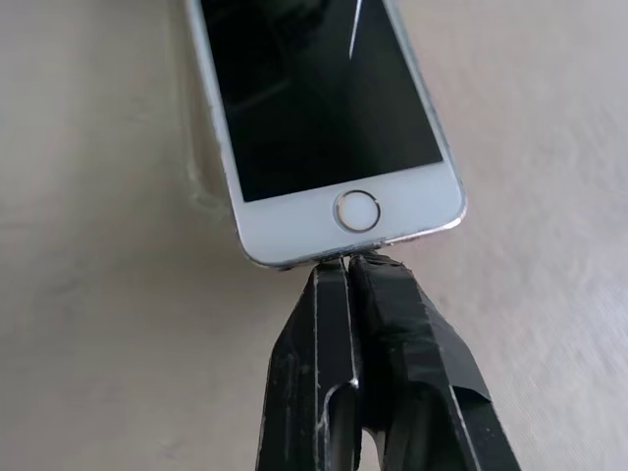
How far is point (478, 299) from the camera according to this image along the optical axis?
0.118 m

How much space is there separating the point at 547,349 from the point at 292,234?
0.087 metres

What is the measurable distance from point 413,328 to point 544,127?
12.1cm

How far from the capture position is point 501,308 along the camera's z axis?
0.387ft

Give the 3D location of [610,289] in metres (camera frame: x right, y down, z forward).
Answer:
(0.100, 0.018, 0.127)

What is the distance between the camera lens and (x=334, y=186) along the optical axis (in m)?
0.097

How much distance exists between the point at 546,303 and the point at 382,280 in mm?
76

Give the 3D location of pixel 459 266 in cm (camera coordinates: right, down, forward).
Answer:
(4.7, 1.0, 12.1)

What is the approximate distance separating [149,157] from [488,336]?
0.385 feet

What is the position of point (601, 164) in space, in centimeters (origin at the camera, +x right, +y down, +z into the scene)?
(10.9, -2.6, 14.3)

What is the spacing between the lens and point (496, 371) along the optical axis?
4.44 inches

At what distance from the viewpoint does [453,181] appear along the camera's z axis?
0.104 m

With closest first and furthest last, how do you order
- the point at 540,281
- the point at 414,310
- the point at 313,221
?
the point at 414,310
the point at 313,221
the point at 540,281

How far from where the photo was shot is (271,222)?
94 millimetres

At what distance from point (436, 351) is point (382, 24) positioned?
3.81 inches

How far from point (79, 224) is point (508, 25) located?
0.574ft

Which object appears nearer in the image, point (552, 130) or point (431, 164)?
point (431, 164)

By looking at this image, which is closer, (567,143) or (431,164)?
(431,164)

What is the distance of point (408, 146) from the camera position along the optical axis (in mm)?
103

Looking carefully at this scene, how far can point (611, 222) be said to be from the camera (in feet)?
0.443

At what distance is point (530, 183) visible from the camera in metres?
0.134

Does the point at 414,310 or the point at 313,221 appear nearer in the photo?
the point at 414,310

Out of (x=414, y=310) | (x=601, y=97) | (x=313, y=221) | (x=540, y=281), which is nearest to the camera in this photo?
(x=414, y=310)
